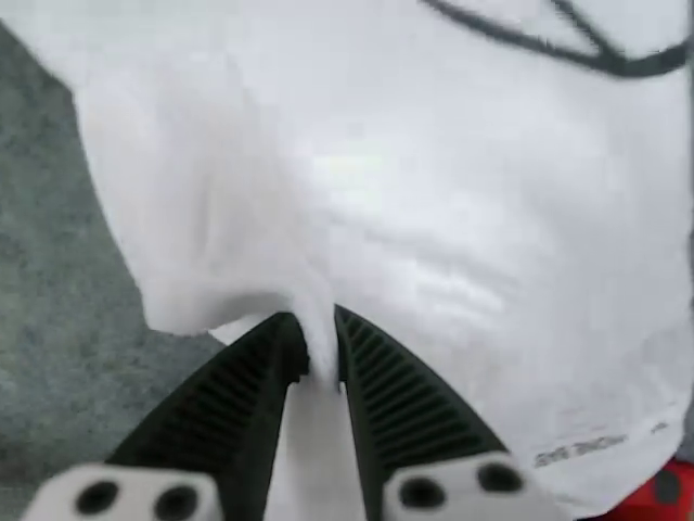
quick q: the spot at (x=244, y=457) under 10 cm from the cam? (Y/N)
Y

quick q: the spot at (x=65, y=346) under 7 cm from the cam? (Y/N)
N

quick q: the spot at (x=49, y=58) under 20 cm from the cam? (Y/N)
Y

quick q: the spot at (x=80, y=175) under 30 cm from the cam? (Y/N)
Y

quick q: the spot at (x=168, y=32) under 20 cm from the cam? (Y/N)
Y

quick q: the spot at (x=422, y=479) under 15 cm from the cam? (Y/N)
Y

